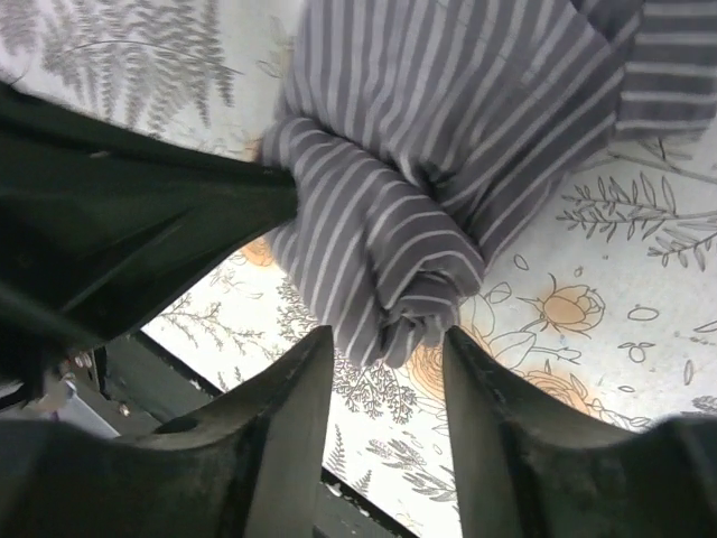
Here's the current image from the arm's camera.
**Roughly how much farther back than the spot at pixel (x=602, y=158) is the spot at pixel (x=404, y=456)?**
About 9.1 centimeters.

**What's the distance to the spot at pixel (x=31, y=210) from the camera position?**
The spot at pixel (x=31, y=210) sits about 12.9 centimeters away.

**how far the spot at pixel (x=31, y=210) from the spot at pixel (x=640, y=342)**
~17.5 centimeters

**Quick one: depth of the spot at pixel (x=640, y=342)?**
I'd say 14.3 centimeters.

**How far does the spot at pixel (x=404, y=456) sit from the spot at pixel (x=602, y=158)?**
Best guess: 15.7 centimeters.

